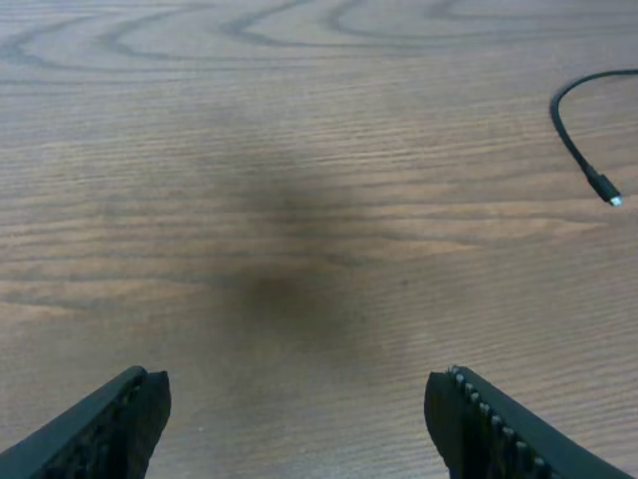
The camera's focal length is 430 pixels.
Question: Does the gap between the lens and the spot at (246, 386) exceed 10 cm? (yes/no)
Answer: yes

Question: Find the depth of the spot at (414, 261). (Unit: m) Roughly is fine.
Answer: Approximately 0.30 m.

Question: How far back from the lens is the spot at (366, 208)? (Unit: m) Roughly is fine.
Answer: The spot at (366, 208) sits about 0.31 m away.

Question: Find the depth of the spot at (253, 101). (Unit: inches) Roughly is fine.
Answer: Maybe 14 in.

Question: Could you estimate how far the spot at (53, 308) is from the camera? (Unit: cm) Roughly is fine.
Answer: The camera is 26 cm from the spot at (53, 308).

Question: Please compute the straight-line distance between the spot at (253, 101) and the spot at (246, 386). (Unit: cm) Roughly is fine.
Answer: Around 22 cm, point to point.

